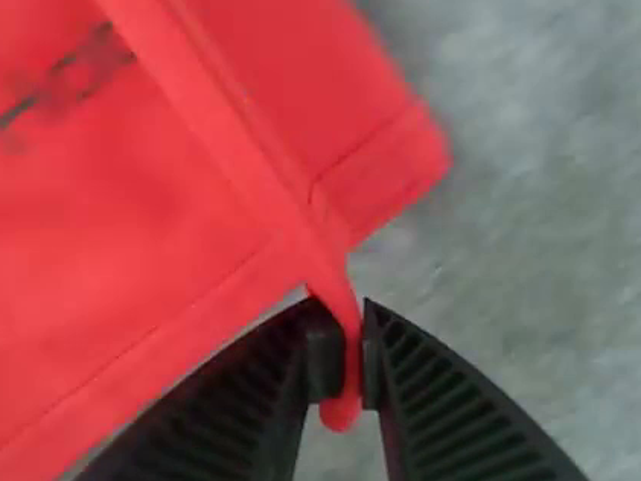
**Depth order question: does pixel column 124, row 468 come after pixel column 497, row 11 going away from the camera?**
no

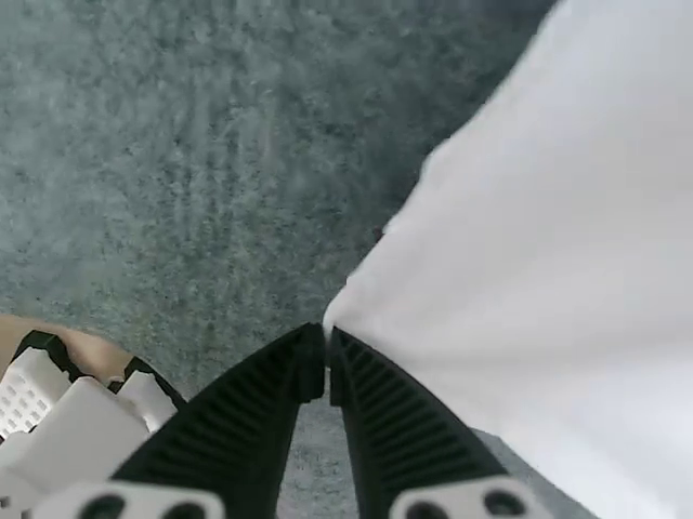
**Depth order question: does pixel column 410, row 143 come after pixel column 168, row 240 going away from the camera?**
no

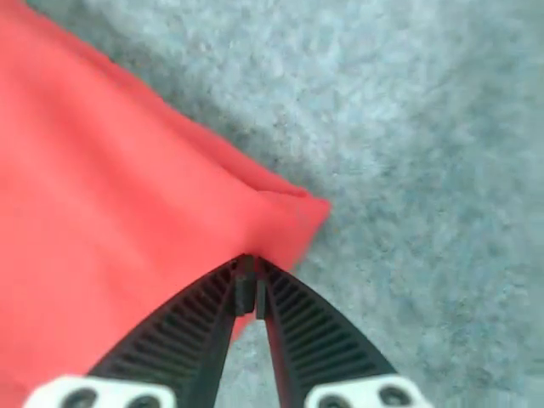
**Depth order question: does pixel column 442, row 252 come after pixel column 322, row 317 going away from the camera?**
yes

